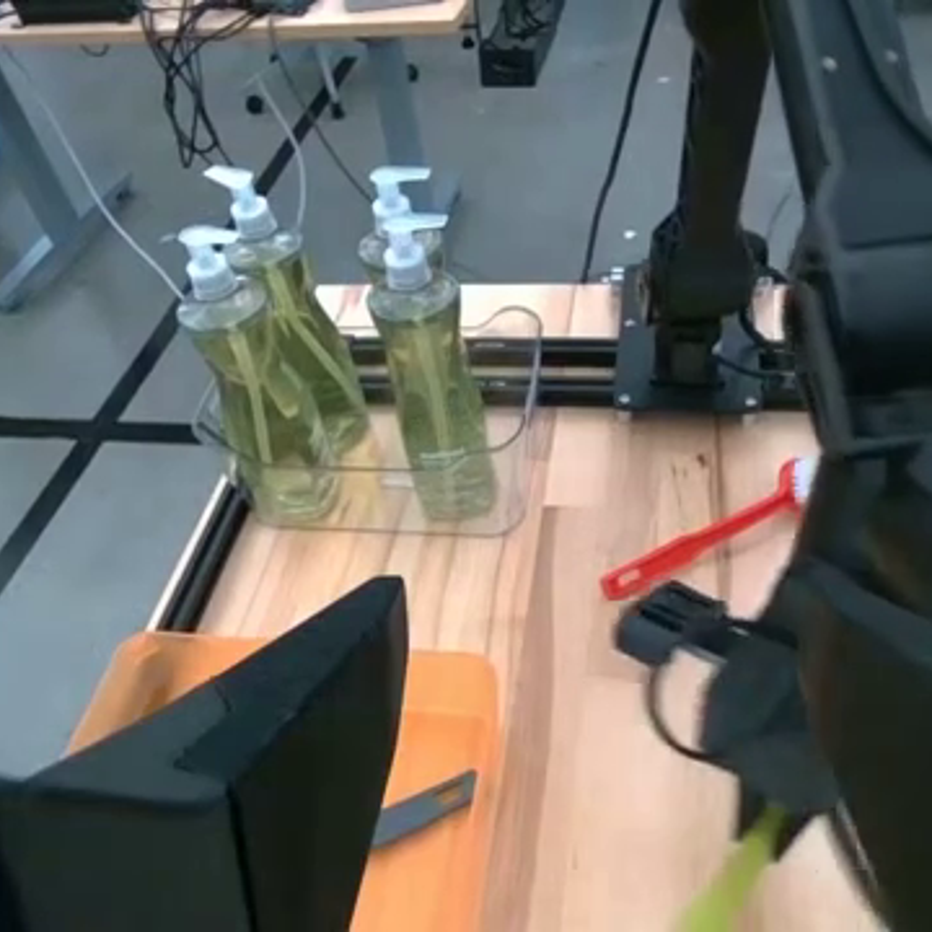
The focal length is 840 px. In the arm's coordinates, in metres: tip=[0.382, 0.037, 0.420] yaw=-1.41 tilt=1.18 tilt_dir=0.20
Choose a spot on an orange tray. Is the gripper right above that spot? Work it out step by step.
Orange tray: at (425, 876)
Where the gripper would land: below the image
Gap right in the image ≈ -0.112 m
Gap up in the image ≈ 0.137 m
Image right, in the arm's axes = (cos(yaw), sin(yaw)) = (cos(-1.41), sin(-1.41)) = (0.160, -0.987)
Image up, in the arm's axes = (-sin(yaw), cos(yaw)) = (0.987, 0.160)
Move = gap right * image right + gap up * image up = -0.112 * (0.160, -0.987) + 0.137 * (0.987, 0.160) = (0.117, 0.132) m
Goal = tip + move = (0.382, 0.037) + (0.117, 0.132) = (0.499, 0.169) m
Distance to move = sqrt(0.117^2 + 0.132^2) = 0.176 m
Lined up (within 0.02 m)? 0.176 >= 0.02, so no
